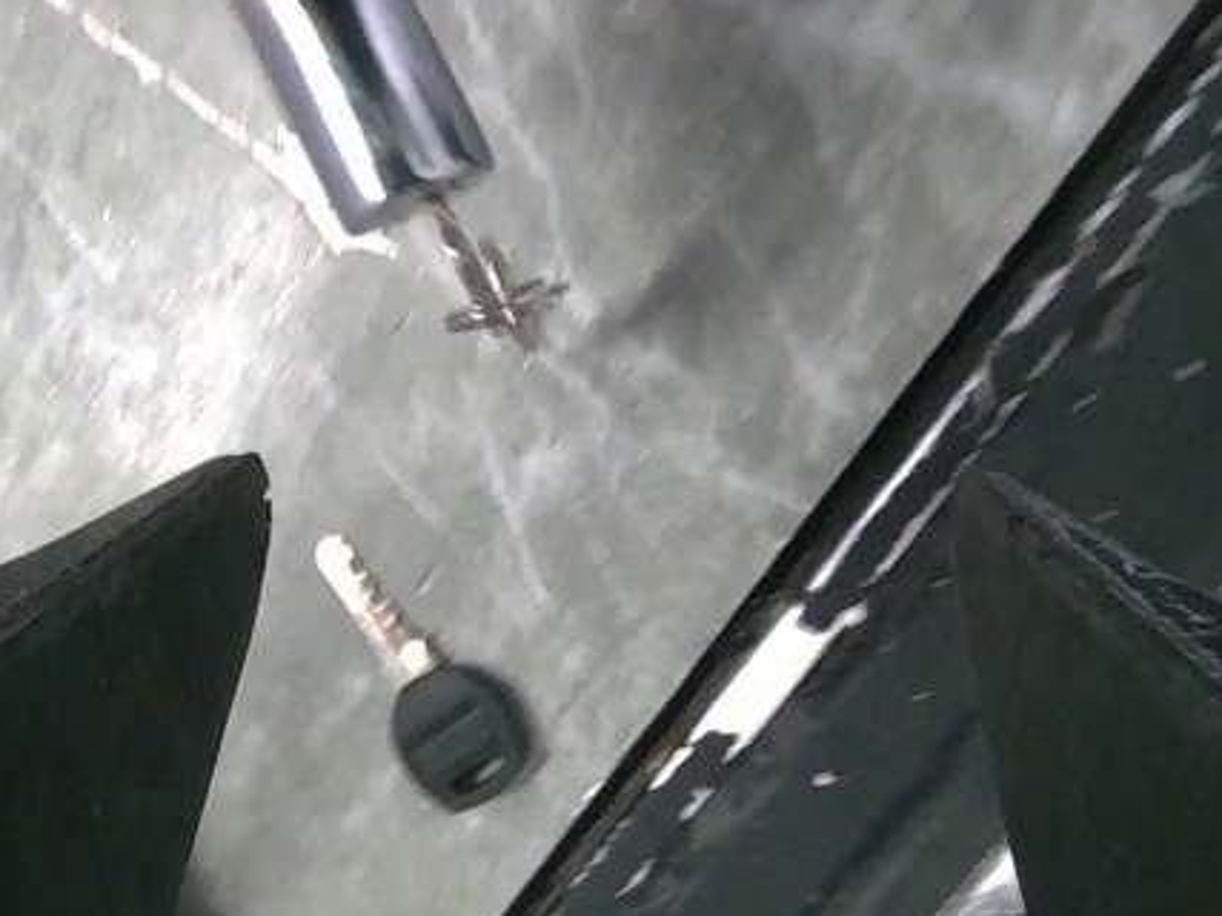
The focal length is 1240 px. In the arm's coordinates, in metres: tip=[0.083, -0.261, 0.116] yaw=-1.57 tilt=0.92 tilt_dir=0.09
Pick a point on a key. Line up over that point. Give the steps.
Key: at (462, 734)
Where the gripper would land: (691, 444)
Error right in the image ≈ -0.047 m
Error up in the image ≈ -0.061 m
Image right, in the arm's axes = (cos(yaw), sin(yaw)) = (cos(-1.57), sin(-1.57)) = (0.001, -1.000)
Image up, in the arm's axes = (-sin(yaw), cos(yaw)) = (1.000, 0.001)
Move = error right · image right + error up · image up = -0.047 · (0.001, -1.000) + (-0.061) · (1.000, 0.001) = (-0.061, 0.047) m
New position = tip + move = (0.083, -0.261) + (-0.061, 0.047) = (0.022, -0.214) m
Distance to move = √((-0.061)² + 0.047²) = 0.077 m
Lined up before moving (within 0.02 m)? 0.077 ≥ 0.02, so no
